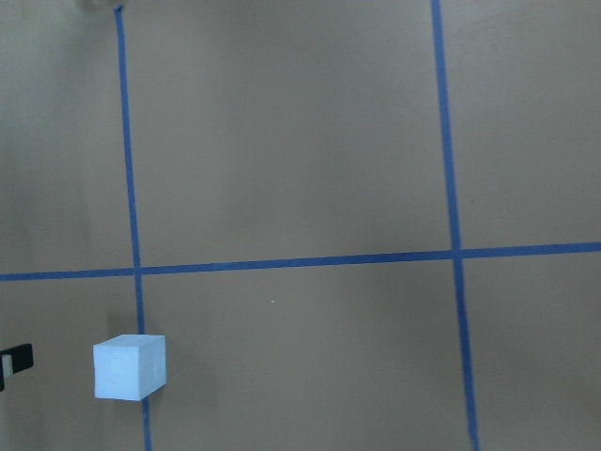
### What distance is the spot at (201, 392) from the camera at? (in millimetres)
539

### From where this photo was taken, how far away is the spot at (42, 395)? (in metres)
0.594

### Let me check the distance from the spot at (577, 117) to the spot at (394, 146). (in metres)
0.185

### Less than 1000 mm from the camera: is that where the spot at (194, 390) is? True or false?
True

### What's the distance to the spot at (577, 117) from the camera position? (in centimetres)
44.5

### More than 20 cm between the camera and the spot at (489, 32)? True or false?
True

